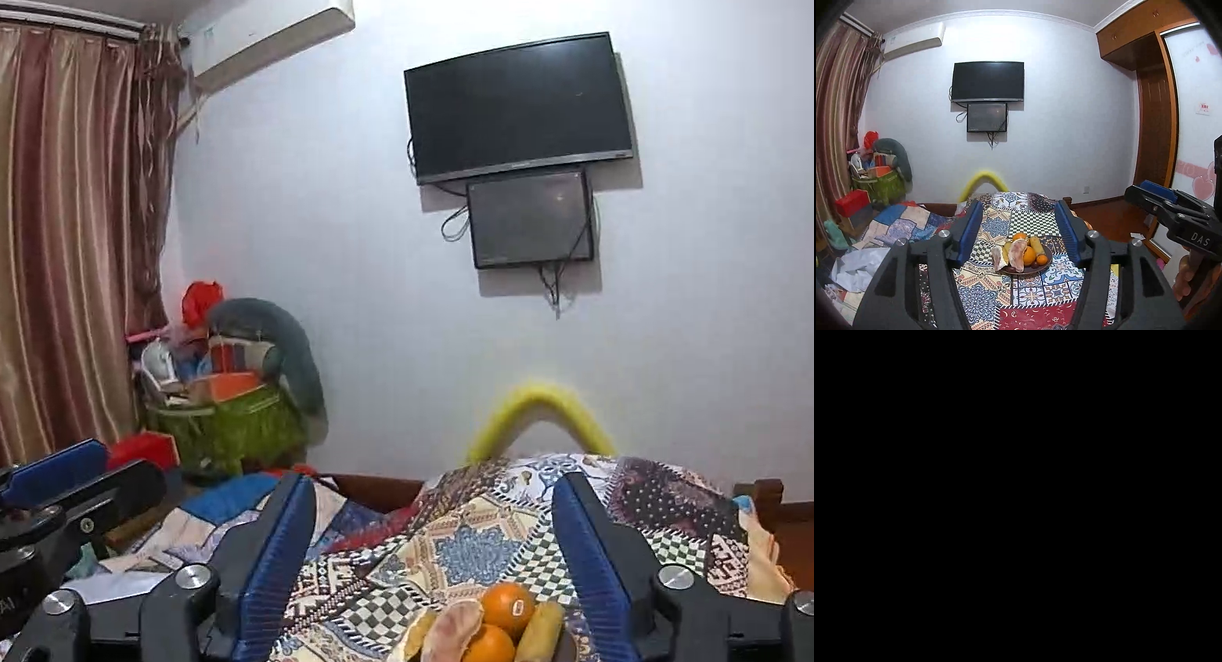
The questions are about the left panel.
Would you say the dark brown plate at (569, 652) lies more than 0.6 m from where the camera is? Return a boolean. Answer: False
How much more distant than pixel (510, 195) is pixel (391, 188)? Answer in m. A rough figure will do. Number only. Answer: 0.3
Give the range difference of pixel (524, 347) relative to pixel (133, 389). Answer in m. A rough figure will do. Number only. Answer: -0.3
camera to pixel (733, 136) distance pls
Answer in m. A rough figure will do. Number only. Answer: 1.2
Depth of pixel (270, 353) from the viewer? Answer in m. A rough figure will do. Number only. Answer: 1.9
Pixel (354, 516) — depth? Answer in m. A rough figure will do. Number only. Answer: 1.2
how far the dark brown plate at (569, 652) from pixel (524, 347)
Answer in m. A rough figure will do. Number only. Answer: 1.3
